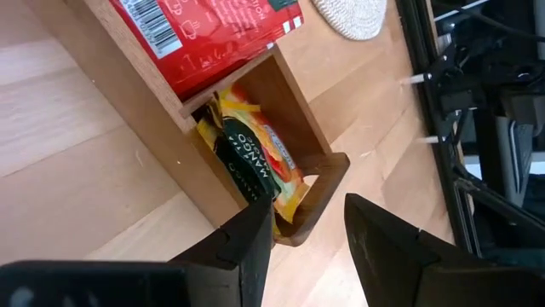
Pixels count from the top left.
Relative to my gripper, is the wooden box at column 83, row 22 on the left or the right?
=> Left.
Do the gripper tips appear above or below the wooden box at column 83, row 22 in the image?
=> Below.
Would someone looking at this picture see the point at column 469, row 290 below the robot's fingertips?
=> Yes.
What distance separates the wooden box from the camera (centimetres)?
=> 10.6 centimeters.
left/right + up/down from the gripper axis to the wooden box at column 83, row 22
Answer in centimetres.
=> 8.4 centimeters left, 6.8 centimeters up.
